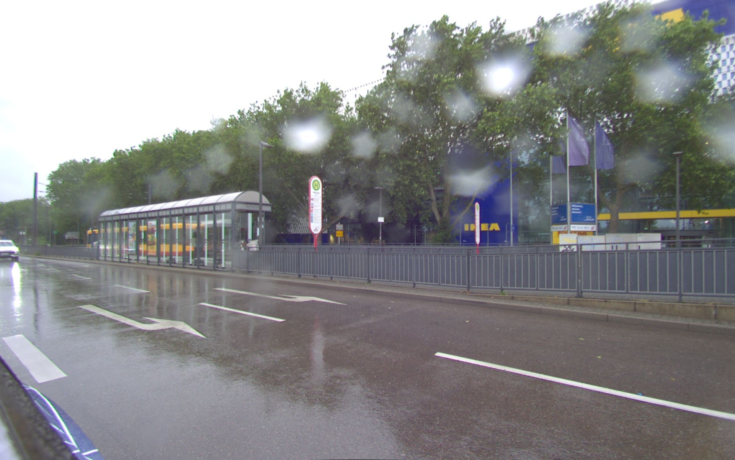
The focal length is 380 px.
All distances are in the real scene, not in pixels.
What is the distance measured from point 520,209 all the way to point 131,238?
5006cm

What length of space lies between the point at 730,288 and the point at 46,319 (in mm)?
11484

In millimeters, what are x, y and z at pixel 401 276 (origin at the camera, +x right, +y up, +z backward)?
(991, -1146, -9453)

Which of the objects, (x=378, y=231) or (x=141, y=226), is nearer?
(x=141, y=226)

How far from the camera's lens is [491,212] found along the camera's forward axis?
58522 millimetres

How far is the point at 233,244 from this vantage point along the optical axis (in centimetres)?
1458

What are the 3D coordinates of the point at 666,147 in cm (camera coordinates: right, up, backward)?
(2395, 616, -3000)

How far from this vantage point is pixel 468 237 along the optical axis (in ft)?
199

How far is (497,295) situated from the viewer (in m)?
7.77

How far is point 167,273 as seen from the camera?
54.7 feet

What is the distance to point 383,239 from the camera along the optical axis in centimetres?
5898

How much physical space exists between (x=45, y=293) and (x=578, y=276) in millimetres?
13898

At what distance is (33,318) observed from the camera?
7.31 m

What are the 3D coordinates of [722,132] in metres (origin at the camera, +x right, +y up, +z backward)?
(23.61, 6.08, -24.99)

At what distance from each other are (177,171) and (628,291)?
5744 cm

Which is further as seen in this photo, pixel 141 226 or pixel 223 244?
pixel 141 226

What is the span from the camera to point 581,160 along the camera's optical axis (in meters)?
28.8

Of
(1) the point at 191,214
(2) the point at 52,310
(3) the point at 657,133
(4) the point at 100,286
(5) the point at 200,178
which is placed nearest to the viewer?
(2) the point at 52,310

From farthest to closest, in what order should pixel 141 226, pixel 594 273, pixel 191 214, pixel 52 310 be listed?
pixel 141 226, pixel 191 214, pixel 52 310, pixel 594 273

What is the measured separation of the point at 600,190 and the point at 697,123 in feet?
25.1

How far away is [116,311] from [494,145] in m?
24.9

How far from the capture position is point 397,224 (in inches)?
2296

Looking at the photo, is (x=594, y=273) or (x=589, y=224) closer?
(x=594, y=273)
